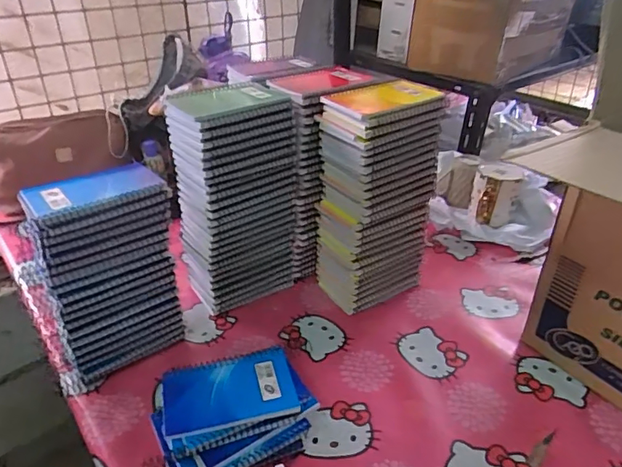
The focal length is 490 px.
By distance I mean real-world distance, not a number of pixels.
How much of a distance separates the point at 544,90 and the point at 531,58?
2.428ft

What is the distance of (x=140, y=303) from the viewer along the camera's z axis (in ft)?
1.89

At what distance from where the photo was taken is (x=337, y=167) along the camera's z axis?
62.6 centimetres

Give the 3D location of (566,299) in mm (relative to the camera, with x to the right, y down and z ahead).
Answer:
(294, 76, 565)

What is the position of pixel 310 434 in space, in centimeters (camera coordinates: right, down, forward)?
(-0.1, 21.5, 52.6)

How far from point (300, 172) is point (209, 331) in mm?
245

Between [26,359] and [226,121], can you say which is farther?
[26,359]

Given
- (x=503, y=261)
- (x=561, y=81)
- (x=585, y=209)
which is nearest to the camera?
(x=585, y=209)

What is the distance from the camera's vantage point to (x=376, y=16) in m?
1.27

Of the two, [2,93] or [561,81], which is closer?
[2,93]

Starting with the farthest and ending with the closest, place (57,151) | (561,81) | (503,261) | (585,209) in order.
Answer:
1. (561,81)
2. (57,151)
3. (503,261)
4. (585,209)

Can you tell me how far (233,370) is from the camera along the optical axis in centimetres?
53.0

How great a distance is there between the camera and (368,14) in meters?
1.28

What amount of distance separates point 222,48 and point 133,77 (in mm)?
214

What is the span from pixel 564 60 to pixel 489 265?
0.82 m

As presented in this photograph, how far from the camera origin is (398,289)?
71.3 centimetres

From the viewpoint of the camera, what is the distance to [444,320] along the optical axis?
67.2 cm

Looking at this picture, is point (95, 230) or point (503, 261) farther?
point (503, 261)

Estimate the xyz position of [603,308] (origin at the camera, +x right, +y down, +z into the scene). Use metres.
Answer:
(0.315, 0.081, 0.528)

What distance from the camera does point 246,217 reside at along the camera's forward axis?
0.64 m

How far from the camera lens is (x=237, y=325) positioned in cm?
66.1

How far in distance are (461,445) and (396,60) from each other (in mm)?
1006

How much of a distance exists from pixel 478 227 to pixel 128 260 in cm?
58.5
